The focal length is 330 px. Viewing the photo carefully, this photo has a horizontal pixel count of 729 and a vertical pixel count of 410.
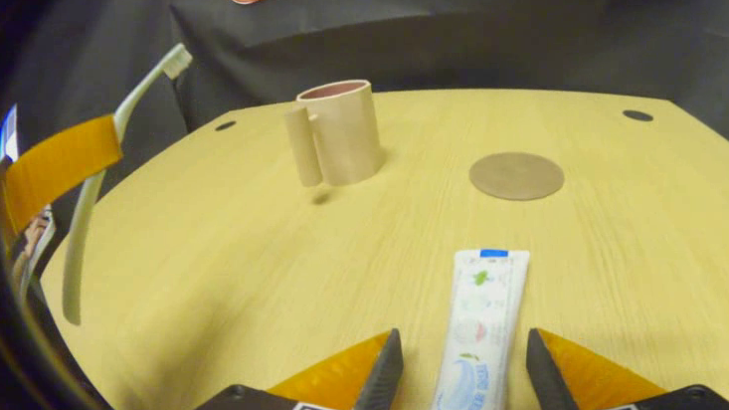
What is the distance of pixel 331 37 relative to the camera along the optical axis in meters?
0.638

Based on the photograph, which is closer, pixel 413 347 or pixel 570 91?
pixel 413 347

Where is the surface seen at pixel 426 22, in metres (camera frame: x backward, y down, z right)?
(-0.549, -0.426, 0.095)

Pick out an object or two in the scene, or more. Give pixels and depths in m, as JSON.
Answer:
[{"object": "bare light-wood desktop", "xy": [677, 258], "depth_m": 0.138}, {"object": "toothpaste", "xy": [474, 357], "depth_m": 0.132}]

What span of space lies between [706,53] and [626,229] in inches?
21.72

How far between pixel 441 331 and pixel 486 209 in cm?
12.7

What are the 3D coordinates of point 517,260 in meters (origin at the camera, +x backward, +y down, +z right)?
(-0.181, 0.041, 0.095)

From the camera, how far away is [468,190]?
0.895 ft

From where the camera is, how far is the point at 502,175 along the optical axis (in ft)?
0.922

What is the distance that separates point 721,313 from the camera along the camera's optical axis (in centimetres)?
8.8

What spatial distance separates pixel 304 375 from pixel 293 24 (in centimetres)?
82.2

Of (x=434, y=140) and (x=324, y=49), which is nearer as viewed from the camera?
(x=434, y=140)

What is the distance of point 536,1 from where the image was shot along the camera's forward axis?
0.414 meters

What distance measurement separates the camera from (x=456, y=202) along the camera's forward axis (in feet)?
0.860

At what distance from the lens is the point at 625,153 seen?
0.261 m

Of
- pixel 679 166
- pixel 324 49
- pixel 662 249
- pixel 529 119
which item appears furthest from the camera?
pixel 324 49

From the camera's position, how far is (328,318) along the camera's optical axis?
193 mm

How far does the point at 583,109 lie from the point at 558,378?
1.564ft
